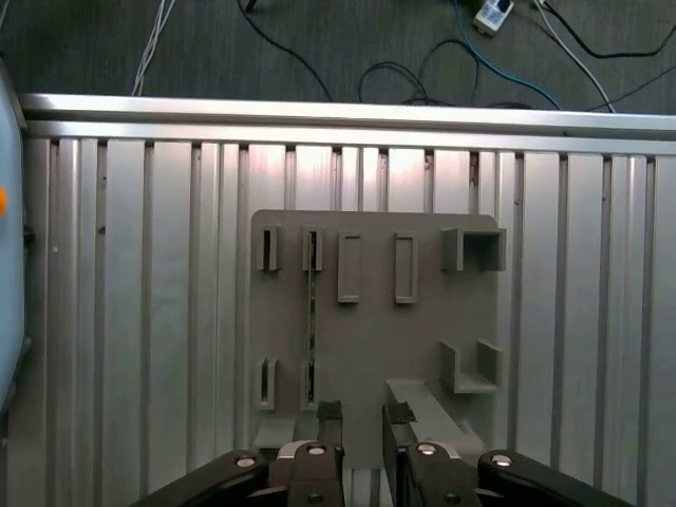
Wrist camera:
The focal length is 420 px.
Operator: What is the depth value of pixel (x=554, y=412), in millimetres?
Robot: 365 mm
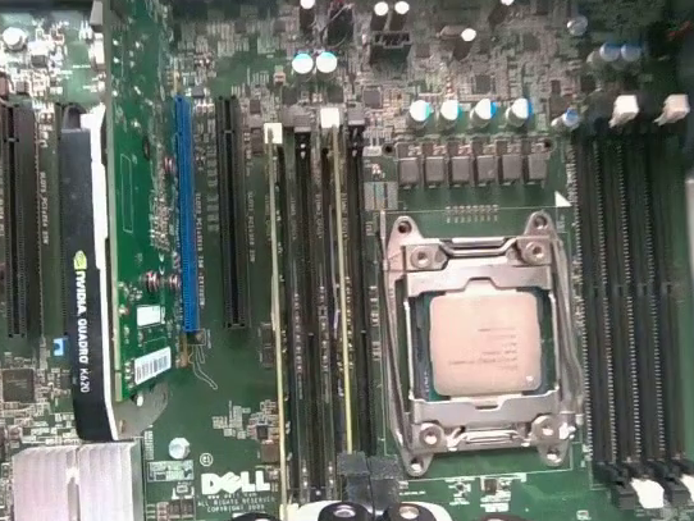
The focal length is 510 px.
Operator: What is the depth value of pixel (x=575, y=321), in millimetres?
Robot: 208 mm
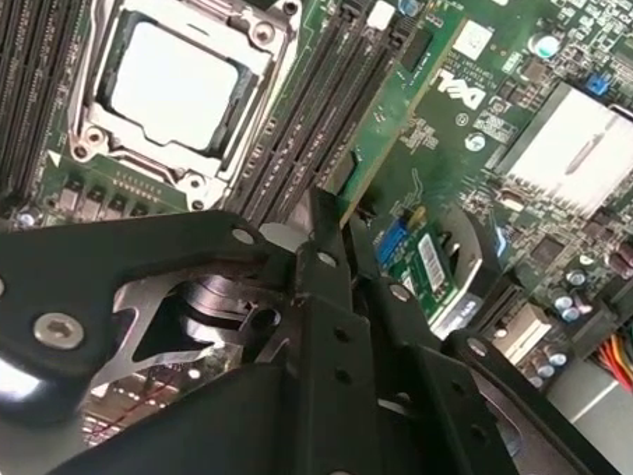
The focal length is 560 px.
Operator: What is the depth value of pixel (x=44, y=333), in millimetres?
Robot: 70 mm
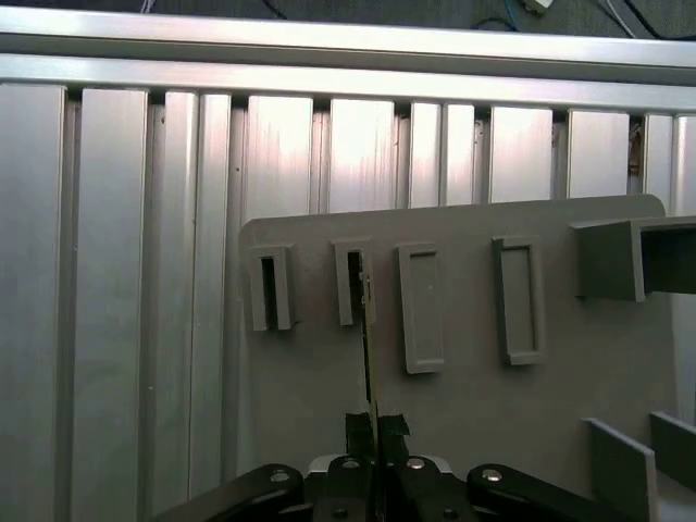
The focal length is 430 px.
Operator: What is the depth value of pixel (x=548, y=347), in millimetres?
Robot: 206 mm
